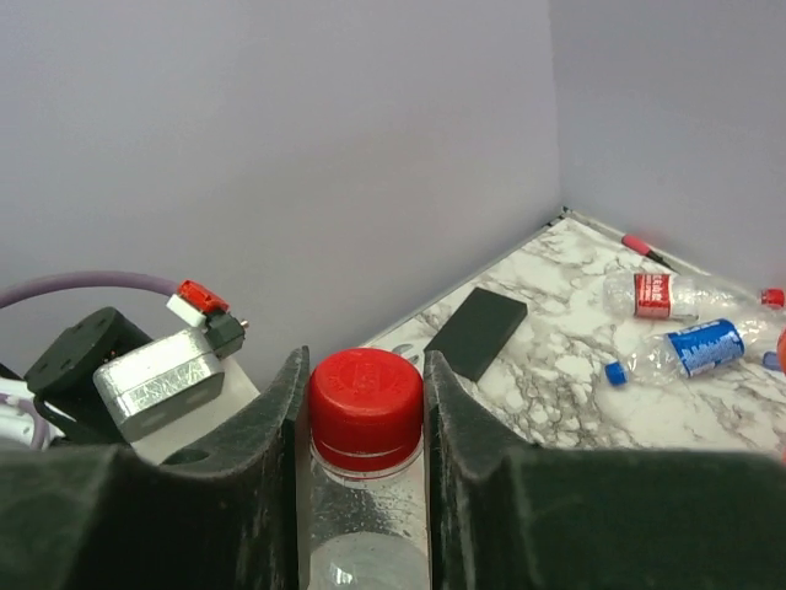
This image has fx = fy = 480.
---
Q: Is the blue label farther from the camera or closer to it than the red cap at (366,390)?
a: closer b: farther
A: b
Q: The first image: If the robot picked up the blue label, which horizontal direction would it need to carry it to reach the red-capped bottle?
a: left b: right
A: a
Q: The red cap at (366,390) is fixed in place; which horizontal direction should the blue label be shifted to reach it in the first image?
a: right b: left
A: b
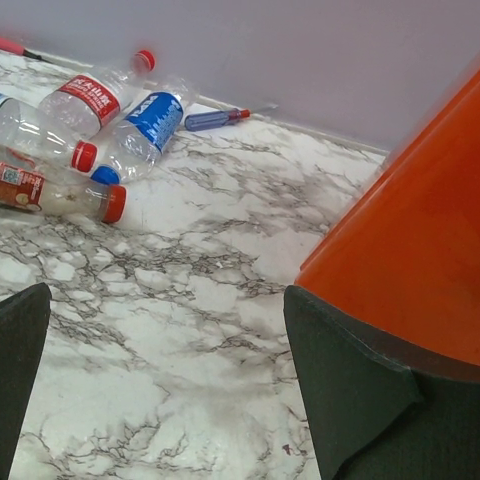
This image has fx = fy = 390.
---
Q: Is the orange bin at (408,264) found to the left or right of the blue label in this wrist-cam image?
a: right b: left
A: a
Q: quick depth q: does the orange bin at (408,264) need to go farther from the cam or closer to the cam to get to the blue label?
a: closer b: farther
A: b
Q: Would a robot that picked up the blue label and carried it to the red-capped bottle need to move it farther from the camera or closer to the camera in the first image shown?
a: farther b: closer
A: b
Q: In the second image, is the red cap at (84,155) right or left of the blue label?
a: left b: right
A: a
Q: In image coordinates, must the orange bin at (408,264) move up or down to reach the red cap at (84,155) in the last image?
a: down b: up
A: b
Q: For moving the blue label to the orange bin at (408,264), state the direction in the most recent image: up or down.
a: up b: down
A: b
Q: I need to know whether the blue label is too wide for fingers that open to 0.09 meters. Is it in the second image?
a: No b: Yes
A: a
